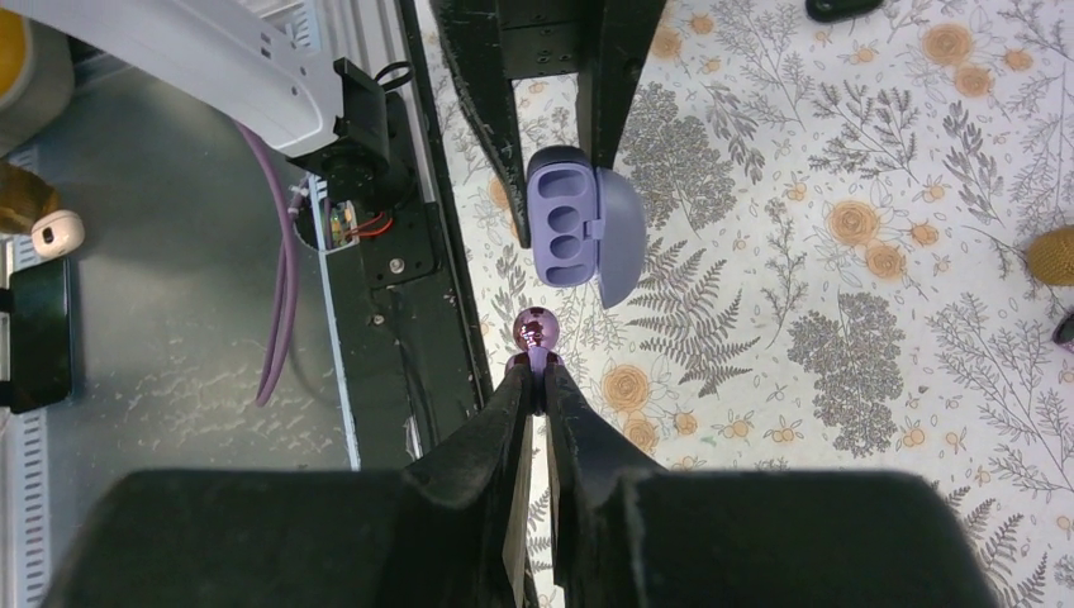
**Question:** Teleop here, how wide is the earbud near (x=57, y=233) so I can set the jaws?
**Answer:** Roughly 54 millimetres

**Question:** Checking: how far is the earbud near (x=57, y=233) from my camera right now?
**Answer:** Roughly 585 millimetres

